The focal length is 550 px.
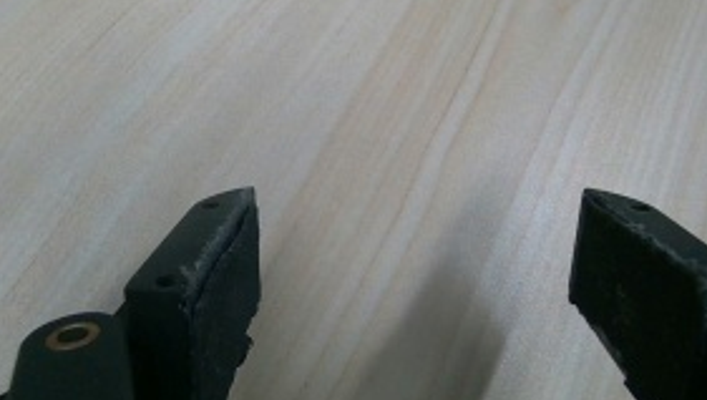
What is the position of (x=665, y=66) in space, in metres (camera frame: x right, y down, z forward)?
(0.089, -0.038, 0.152)

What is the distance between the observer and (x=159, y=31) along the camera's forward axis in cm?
13.2

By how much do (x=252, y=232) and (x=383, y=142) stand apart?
51 mm

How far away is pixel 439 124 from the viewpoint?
0.446 feet

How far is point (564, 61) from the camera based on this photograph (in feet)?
0.484

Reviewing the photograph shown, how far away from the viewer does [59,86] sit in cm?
12.4

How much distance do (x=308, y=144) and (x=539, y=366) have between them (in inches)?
2.87

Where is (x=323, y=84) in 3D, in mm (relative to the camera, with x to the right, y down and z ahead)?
(-7, -28, 135)

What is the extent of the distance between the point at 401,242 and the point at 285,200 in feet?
0.092

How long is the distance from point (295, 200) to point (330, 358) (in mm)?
36

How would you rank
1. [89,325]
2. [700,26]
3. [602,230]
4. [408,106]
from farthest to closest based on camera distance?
[700,26]
[408,106]
[602,230]
[89,325]

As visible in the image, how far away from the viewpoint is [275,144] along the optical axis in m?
0.128

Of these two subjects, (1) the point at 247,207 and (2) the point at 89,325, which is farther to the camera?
(1) the point at 247,207

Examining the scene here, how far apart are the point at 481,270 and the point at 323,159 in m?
0.045

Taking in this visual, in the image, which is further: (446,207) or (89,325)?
(446,207)

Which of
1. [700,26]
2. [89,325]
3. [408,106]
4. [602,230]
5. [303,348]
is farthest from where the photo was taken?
[700,26]

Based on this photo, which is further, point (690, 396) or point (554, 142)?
point (554, 142)

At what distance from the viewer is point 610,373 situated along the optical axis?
0.123m

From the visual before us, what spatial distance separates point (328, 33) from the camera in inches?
5.47

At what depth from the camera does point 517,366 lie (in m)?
0.121

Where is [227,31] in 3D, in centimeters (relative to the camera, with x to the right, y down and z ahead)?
(-3.1, -4.2, 13.5)

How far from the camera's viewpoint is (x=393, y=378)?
4.58 inches
